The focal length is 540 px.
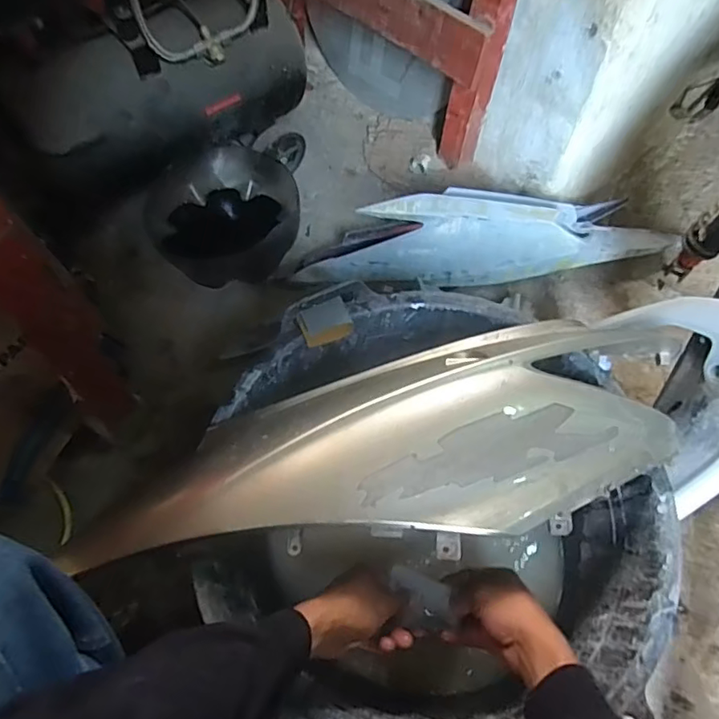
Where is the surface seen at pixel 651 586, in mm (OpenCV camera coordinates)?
(276, 214, 510)

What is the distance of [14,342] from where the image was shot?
0.59m

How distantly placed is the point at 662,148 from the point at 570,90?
41.8cm

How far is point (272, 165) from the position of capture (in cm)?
97.9

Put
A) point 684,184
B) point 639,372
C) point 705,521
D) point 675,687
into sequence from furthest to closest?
1. point 684,184
2. point 639,372
3. point 705,521
4. point 675,687

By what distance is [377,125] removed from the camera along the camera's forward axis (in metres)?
1.12

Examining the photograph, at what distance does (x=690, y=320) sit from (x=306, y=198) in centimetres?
68.9

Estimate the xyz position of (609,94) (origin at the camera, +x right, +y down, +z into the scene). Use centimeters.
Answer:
(38.3, -40.6, 82.7)

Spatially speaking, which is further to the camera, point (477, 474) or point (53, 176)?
point (53, 176)

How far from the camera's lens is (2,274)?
0.46 meters

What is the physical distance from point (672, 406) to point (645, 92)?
56.4 cm

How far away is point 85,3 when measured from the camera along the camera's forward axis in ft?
2.38

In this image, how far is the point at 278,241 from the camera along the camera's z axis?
2.855 ft

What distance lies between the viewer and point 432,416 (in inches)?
19.24

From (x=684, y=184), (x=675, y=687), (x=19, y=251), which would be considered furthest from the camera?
(x=684, y=184)

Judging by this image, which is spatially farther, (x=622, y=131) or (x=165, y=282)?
(x=622, y=131)

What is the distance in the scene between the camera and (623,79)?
81.9cm

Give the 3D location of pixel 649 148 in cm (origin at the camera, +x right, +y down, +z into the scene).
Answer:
(59.7, -43.4, 111.1)

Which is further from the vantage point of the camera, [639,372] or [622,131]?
[622,131]

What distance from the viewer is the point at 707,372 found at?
670 millimetres

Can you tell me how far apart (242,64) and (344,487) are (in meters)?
0.72

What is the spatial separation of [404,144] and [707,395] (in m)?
0.71

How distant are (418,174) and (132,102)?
521 mm
